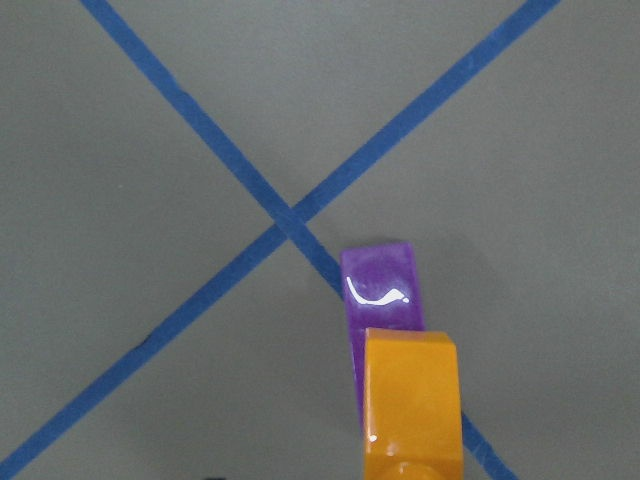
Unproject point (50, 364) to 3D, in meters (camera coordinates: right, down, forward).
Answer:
(-0.137, 0.064, 0.234)

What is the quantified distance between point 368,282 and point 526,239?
0.08 meters

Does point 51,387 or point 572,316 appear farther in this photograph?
point 51,387

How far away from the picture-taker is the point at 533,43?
20.5 cm

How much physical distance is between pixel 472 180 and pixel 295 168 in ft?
0.27

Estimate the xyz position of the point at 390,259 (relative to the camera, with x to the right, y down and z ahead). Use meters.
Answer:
(0.029, 0.009, 0.194)

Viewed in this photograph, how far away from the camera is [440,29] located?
209 millimetres

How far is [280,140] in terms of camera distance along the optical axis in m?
0.22

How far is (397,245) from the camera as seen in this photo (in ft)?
0.64

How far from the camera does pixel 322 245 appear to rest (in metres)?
0.22

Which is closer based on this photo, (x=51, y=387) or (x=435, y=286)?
(x=435, y=286)

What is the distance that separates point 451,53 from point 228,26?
10.4 centimetres

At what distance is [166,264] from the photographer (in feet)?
0.74

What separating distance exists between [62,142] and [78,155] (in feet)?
0.04

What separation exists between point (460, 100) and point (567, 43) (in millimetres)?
52

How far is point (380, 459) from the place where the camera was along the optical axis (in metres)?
0.15

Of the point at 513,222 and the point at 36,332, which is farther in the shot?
the point at 36,332

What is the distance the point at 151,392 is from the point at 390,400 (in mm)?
132

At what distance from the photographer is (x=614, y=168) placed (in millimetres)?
204

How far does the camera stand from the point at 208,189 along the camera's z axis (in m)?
0.22

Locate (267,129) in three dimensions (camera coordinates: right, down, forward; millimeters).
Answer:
(-25, -52, 218)
